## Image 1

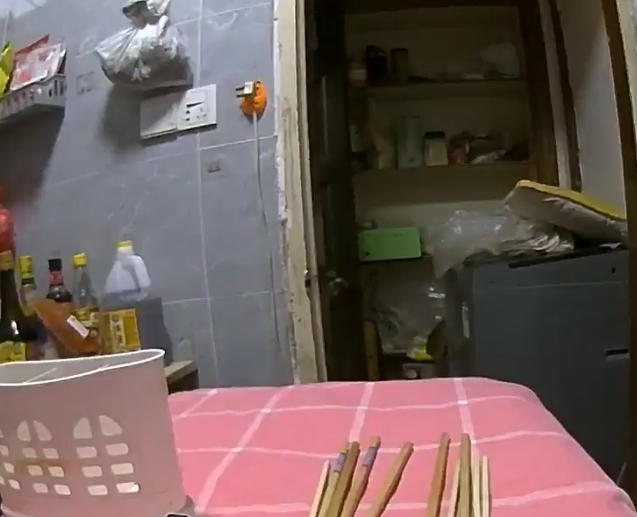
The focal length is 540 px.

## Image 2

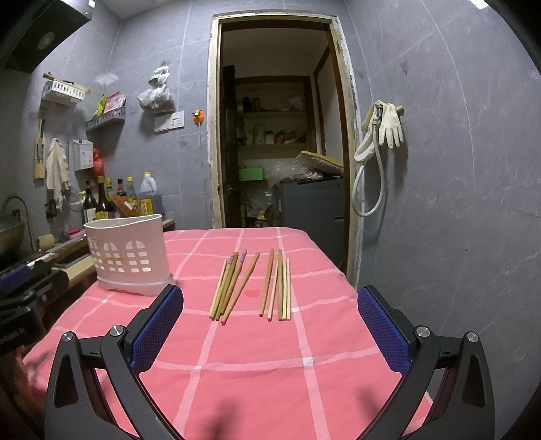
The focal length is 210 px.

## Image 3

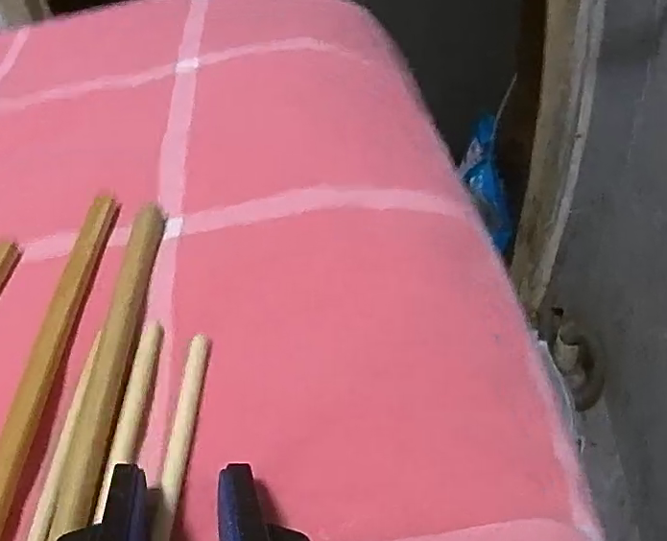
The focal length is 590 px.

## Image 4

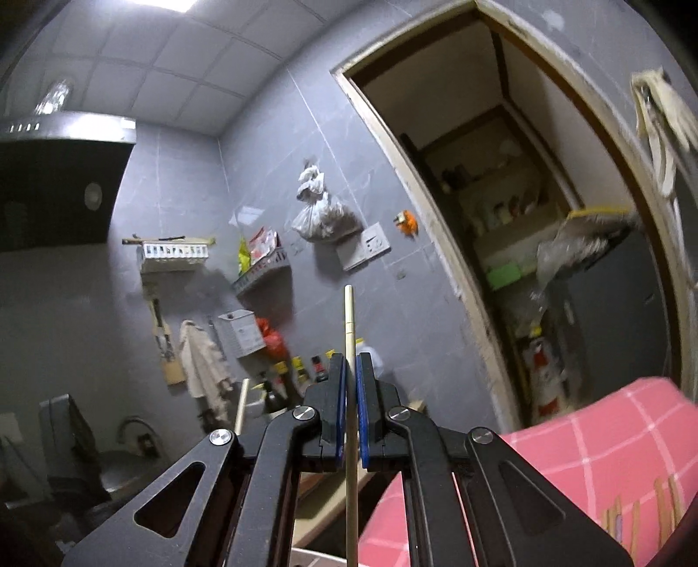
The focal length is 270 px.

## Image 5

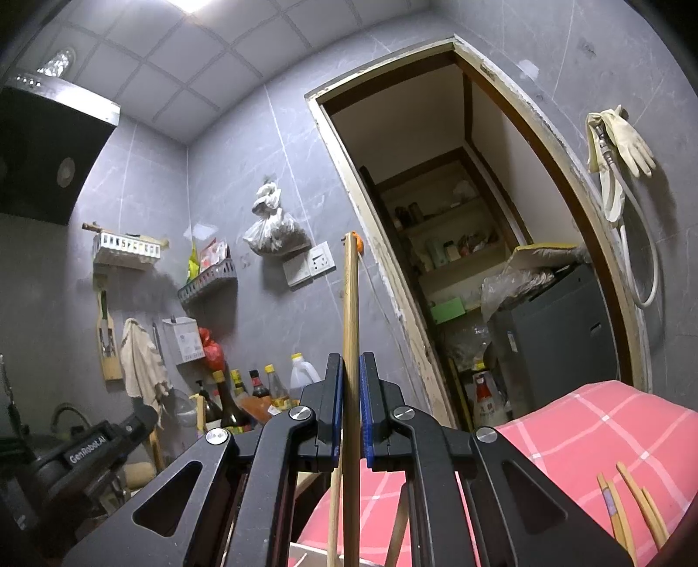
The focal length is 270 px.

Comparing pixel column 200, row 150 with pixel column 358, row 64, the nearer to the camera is pixel column 358, row 64.
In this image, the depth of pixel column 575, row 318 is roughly 82 centimetres.
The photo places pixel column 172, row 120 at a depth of 100 centimetres.
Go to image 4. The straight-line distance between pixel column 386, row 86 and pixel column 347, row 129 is 73 centimetres.
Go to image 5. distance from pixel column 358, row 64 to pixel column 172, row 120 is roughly 101 centimetres
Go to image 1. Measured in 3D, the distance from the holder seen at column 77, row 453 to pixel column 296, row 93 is 85 centimetres.
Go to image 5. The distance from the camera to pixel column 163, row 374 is 69 centimetres.
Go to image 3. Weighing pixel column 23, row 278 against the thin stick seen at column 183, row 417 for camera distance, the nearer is the thin stick seen at column 183, row 417.
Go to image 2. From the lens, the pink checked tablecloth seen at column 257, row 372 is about 16 centimetres away.
